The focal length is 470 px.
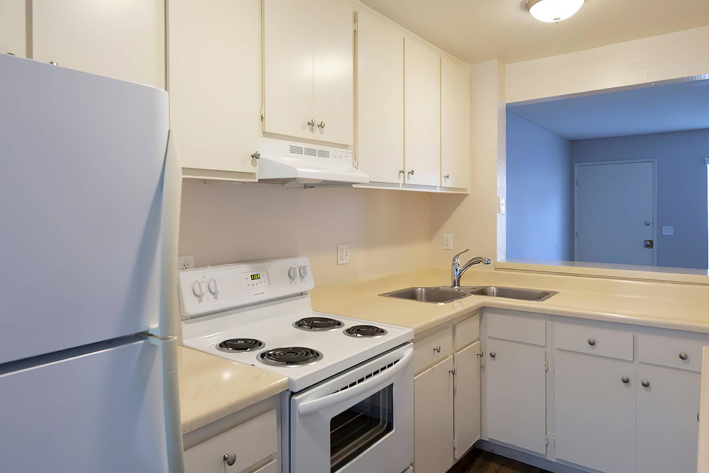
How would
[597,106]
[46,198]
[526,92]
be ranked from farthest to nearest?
[597,106] → [526,92] → [46,198]

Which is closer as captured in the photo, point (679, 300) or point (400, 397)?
point (400, 397)

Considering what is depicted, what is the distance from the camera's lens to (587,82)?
3.02 meters

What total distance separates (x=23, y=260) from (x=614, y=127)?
649 centimetres

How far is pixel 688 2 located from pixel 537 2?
0.76m

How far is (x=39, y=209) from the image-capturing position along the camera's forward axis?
674 mm

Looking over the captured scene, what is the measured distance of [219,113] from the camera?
1.54m

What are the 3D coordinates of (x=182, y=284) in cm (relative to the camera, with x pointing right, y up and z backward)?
(-62, -17, -166)

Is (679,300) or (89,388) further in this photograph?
(679,300)

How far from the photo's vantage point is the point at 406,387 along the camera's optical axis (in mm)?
1862

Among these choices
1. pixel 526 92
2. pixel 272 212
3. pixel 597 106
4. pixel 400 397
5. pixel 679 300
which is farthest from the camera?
pixel 597 106

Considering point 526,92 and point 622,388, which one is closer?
point 622,388

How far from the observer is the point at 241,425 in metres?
1.24

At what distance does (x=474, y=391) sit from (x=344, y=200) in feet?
4.07

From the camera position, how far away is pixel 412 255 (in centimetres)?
337

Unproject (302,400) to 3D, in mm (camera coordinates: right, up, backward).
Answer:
(-152, -463, -1372)

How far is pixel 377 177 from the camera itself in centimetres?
236

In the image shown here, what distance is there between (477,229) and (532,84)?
3.41ft

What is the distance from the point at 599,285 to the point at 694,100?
2828mm

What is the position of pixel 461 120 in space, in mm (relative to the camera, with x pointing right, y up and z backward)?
(703, 781, -3167)

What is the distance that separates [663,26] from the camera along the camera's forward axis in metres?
2.66

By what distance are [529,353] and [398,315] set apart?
83 centimetres

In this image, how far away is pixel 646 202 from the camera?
20.9ft
